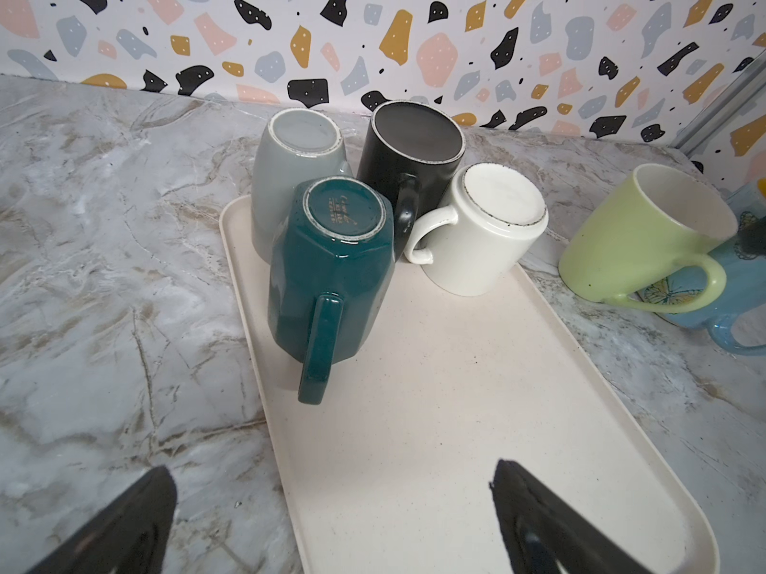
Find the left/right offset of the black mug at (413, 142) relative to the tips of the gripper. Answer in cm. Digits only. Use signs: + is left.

-5.9

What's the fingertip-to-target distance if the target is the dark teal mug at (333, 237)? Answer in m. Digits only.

0.104

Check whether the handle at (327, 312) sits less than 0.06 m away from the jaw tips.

No.

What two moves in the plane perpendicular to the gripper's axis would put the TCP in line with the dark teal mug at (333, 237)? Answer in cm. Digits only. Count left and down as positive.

[0.1, -4.0]

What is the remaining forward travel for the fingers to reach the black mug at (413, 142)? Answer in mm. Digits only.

205

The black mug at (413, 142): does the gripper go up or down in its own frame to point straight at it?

up

